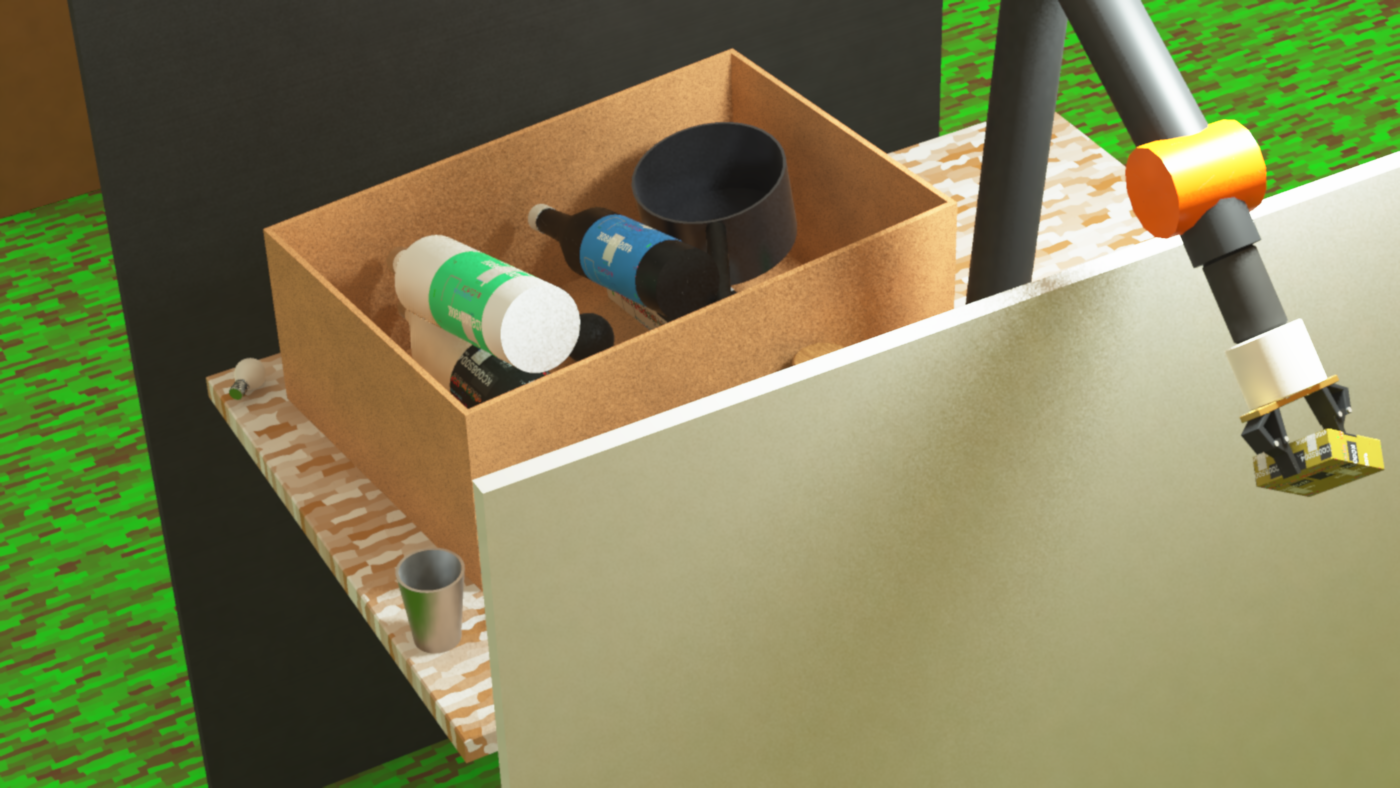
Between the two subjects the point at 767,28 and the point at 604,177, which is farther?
the point at 767,28

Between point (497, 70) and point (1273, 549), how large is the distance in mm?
1113

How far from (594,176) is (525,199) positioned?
3.59 inches

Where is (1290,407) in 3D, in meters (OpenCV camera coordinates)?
(0.579, 0.013, 2.857)

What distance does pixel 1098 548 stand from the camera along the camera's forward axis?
9.268 ft

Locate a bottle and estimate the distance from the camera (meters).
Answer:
(486, 302), 2.852 meters

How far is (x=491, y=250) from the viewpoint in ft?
10.541

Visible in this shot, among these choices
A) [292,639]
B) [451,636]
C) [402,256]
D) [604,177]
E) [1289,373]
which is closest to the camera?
[1289,373]

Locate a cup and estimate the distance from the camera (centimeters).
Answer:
(433, 597), 276.1 centimeters

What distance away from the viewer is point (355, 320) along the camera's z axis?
2.899 metres

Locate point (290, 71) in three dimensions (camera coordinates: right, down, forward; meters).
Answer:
(-0.469, -0.369, 3.332)

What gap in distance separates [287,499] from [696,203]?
581 millimetres

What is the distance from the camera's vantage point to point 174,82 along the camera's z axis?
10.710 ft

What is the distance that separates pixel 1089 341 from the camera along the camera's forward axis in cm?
265.9

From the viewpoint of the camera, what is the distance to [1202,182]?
8.068 ft

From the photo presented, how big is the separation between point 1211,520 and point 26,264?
270.7 cm

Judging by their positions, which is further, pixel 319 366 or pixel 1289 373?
pixel 319 366

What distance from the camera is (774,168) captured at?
10.522 ft

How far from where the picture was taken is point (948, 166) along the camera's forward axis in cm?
348.6
